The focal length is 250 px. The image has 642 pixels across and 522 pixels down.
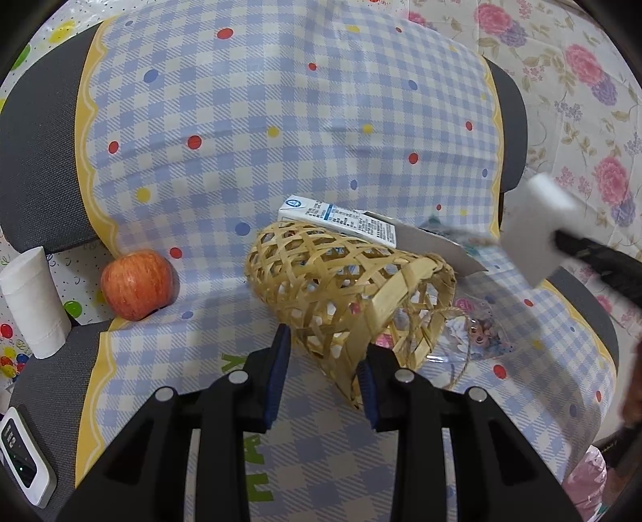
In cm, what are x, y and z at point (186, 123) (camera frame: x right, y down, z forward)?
(-11.5, -12.7, 16.2)

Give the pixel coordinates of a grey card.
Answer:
(433, 246)

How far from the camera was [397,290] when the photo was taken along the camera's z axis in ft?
0.30

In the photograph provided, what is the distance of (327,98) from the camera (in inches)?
8.15

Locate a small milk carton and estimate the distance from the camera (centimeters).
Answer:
[342,223], 20.5 centimeters

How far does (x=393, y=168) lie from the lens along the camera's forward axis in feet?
0.89

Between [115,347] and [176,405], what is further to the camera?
[115,347]

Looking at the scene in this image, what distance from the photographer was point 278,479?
10.1 cm

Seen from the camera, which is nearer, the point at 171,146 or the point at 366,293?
the point at 366,293

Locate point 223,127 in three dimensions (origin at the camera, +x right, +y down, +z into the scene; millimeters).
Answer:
(-83, -124, 176)

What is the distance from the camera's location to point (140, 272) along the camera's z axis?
18.3cm

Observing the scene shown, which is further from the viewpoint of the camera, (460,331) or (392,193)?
(392,193)

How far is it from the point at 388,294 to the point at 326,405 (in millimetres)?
94

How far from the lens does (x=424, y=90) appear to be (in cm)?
23.2

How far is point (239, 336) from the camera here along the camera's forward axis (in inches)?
7.46

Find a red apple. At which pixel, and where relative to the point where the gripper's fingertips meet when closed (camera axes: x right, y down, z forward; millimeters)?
[138, 282], offset (-165, -24, 50)

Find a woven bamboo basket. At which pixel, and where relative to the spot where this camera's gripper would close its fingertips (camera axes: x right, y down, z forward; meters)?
[345,292], offset (0.011, -0.026, -0.031)

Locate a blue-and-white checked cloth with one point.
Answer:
(261, 132)

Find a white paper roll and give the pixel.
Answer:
(35, 302)

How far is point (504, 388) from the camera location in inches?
5.40

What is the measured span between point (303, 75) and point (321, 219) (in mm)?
148

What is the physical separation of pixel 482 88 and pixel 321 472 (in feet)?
1.67
